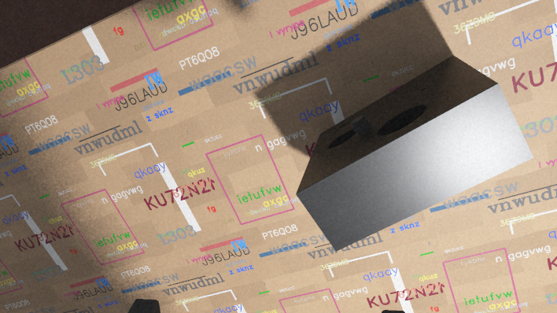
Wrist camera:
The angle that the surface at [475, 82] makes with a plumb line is 0°.
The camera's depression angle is 67°.
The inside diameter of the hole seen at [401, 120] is 0.04 metres.
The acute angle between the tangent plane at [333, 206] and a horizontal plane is 0°.
